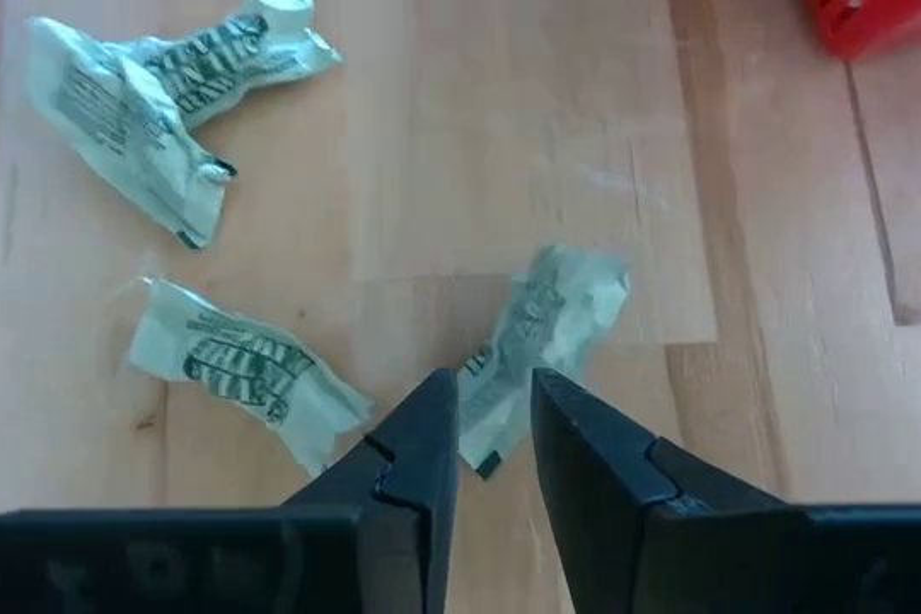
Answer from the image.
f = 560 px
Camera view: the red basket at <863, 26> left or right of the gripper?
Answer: right
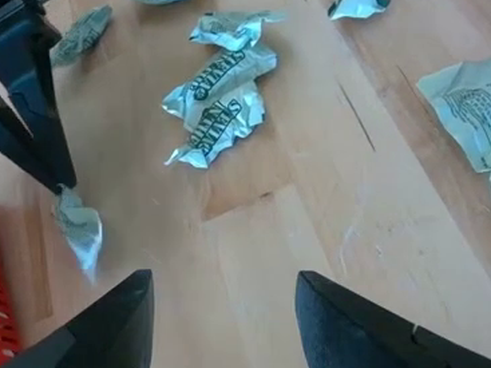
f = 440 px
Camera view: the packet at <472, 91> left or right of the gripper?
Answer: right
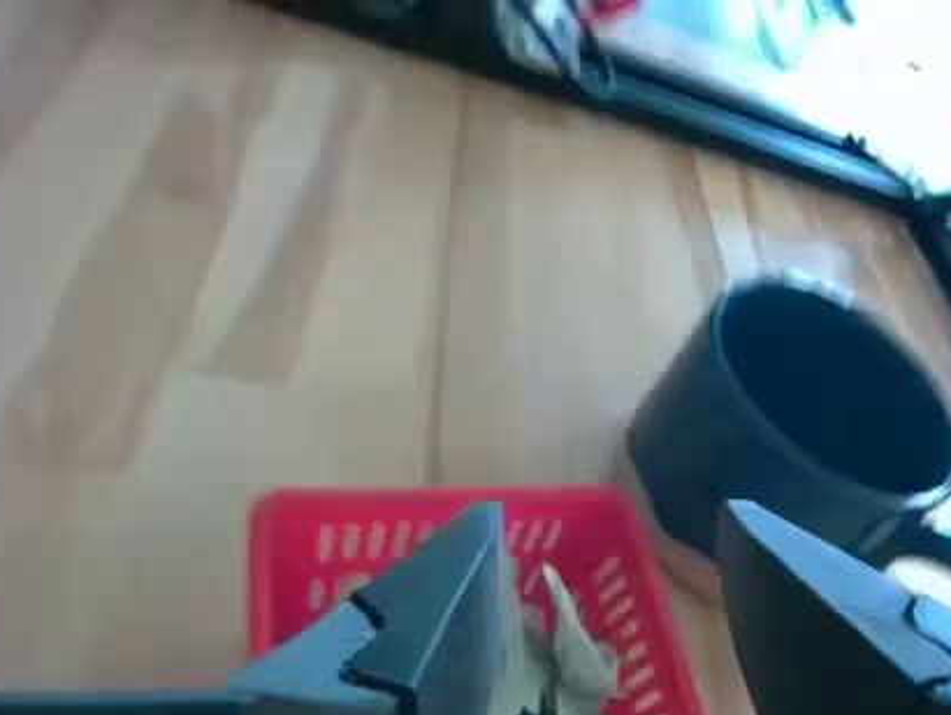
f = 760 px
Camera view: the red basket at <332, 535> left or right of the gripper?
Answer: left
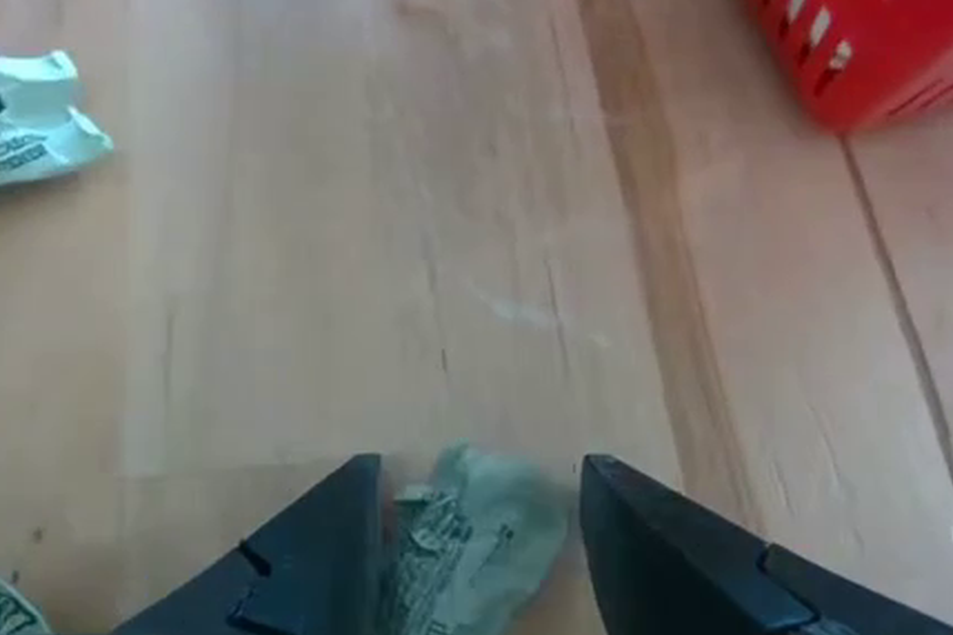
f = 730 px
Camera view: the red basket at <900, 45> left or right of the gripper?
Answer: right
